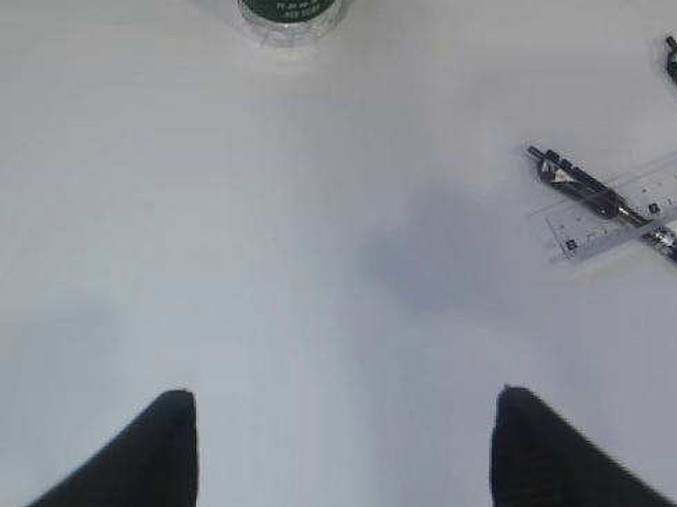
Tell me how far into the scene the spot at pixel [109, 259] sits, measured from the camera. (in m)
0.354 meters

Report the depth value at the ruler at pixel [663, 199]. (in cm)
37.9 centimeters

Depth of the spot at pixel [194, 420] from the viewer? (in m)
0.116 meters

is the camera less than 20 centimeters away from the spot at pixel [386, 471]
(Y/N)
N

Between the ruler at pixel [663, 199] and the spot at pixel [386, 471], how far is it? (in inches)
8.4 inches

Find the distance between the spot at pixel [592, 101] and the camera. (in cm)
39.4 centimeters

